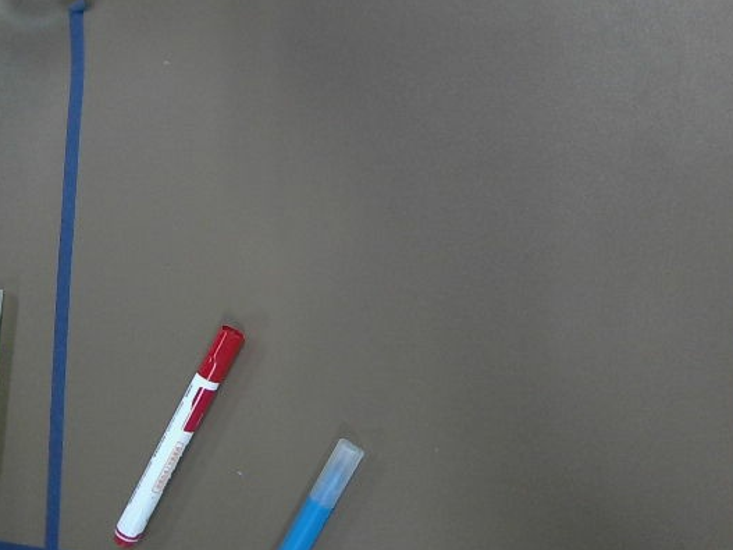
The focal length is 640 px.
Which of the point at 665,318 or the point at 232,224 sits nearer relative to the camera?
the point at 665,318

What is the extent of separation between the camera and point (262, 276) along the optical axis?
378mm

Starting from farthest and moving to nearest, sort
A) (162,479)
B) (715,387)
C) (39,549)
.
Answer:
(39,549)
(162,479)
(715,387)

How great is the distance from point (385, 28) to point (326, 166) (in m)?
0.09

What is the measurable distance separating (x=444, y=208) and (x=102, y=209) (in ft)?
0.71

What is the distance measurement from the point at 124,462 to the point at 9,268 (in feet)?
0.50

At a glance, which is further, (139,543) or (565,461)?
(139,543)

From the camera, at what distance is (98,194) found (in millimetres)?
408

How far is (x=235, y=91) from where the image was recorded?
0.39 meters

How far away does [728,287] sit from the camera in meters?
0.32

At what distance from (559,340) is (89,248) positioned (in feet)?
0.95

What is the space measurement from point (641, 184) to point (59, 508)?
1.290 ft

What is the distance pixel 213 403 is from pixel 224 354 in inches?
1.33

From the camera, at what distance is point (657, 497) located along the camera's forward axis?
1.051ft

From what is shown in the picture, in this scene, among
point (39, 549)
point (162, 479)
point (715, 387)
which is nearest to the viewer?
point (715, 387)

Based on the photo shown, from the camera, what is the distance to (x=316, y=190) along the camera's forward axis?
0.37 m

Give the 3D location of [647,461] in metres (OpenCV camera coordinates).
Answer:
(0.140, 0.093, 0.323)

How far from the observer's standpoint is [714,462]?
0.32 metres

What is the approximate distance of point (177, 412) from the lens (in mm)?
370

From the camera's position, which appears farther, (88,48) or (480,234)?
(88,48)

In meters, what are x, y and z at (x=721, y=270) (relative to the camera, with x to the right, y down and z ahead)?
(0.175, -0.002, 0.321)

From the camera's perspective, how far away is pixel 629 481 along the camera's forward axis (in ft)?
1.06

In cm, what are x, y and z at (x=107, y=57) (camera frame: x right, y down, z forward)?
(-16.8, -14.1, 41.3)
